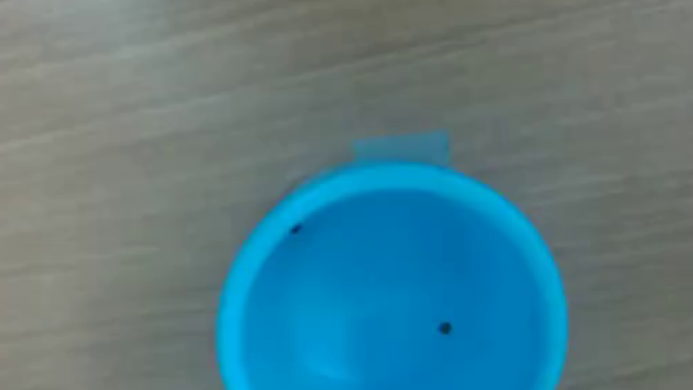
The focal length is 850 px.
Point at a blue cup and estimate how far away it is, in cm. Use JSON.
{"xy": [391, 318], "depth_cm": 31.5}
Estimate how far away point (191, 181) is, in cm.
30.1
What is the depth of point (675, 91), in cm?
29.2
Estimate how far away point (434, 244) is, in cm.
30.3
